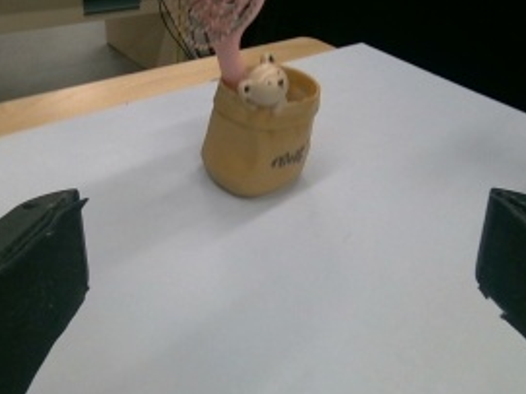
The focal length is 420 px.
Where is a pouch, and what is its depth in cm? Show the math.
Pixel: (259, 148)
Endpoints: (210, 119), (308, 142)
Size in the image = √((308 − 210)² + (142 − 119)²) = 101 px
Physical size ≈ 7.5 cm
Depth = focal length × physical size ÷ size in the image = 420 × 7.5 ÷ 101 = 31.2 cm
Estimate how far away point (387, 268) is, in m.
0.281
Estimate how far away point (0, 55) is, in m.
1.849
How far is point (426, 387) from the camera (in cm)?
21.7
